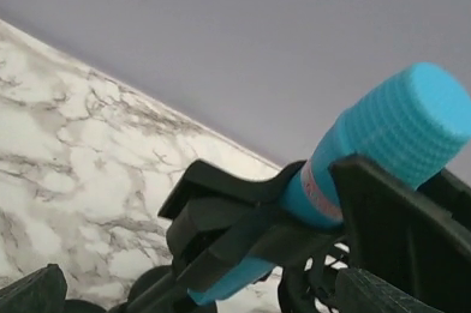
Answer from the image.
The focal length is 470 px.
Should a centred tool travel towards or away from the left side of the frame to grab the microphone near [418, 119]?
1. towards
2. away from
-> 2
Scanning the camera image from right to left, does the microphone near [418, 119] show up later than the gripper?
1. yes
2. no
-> 2
